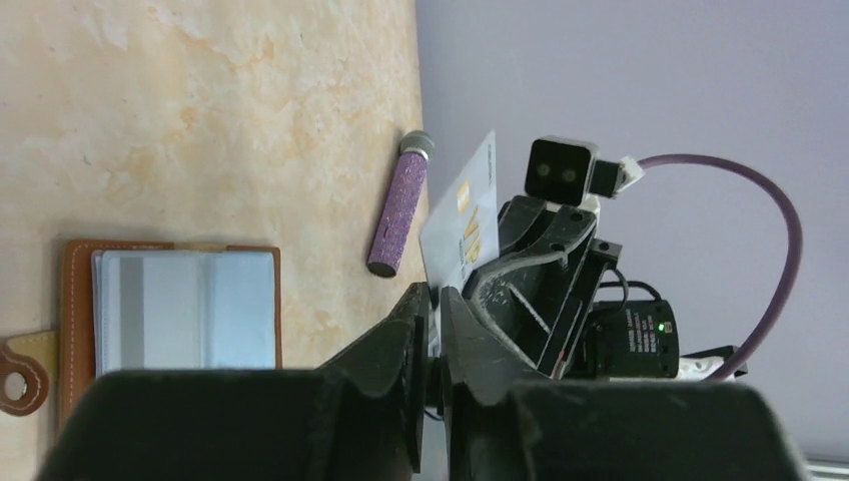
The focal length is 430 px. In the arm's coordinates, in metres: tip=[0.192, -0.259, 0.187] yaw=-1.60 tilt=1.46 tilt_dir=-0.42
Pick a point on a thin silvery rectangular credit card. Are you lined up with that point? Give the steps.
Thin silvery rectangular credit card: at (458, 235)
Spot straight below the gripper: (83, 312)
Gap right in the image: about 0.001 m
Gap up in the image: about 0.021 m
Image right, in the arm's axes = (cos(yaw), sin(yaw)) = (cos(-1.60), sin(-1.60)) = (-0.029, -1.000)
Image up, in the arm's axes = (-sin(yaw), cos(yaw)) = (1.000, -0.029)
Move = gap right * image right + gap up * image up = 0.001 * (-0.029, -1.000) + 0.021 * (1.000, -0.029) = (0.021, -0.002) m
New position = tip + move = (0.192, -0.259) + (0.021, -0.002) = (0.213, -0.261) m
Length of the move = sqrt(0.021^2 + (-0.002)^2) = 0.021 m
Lined up (within 0.02 m)? 0.021 >= 0.02, so no
